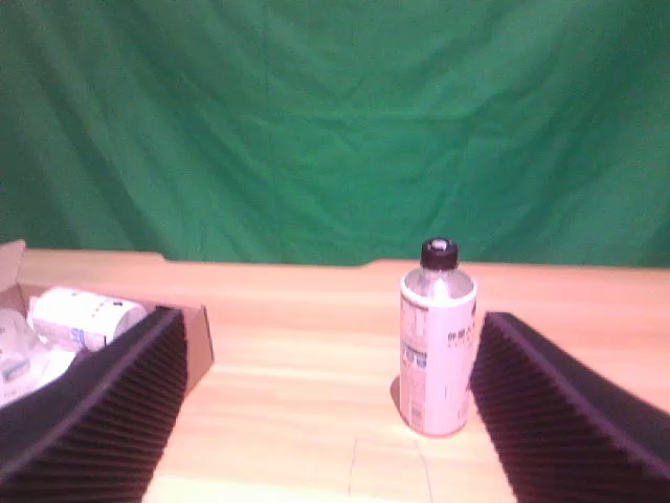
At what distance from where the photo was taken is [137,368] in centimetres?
9.4

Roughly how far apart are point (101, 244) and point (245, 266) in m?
0.572

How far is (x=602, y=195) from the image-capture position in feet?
3.239

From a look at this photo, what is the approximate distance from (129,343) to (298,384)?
19.03 inches

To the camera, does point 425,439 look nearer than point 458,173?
Yes

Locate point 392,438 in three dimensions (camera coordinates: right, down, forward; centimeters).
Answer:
(5.5, 19.4, 48.6)

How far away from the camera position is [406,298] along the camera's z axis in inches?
17.28

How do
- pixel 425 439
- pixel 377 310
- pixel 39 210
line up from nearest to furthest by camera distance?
pixel 425 439
pixel 377 310
pixel 39 210

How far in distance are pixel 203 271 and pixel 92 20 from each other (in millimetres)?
568

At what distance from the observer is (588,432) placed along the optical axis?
76mm

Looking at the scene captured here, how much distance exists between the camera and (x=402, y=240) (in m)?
1.119

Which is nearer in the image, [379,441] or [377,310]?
[379,441]

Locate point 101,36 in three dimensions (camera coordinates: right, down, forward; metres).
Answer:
(-0.449, -0.381, 1.007)

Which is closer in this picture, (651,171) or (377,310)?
(377,310)

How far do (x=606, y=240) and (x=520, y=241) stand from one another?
0.157 m

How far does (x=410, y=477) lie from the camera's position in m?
0.447

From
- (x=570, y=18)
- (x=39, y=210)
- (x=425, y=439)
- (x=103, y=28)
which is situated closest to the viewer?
(x=425, y=439)

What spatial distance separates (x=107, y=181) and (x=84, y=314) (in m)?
0.663

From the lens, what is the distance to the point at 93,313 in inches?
21.49

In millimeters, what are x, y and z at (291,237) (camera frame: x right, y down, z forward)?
(-94, 11, 1162)

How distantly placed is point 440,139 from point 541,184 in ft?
0.707

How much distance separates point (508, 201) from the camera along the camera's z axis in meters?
1.032

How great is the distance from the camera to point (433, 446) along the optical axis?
1.557ft
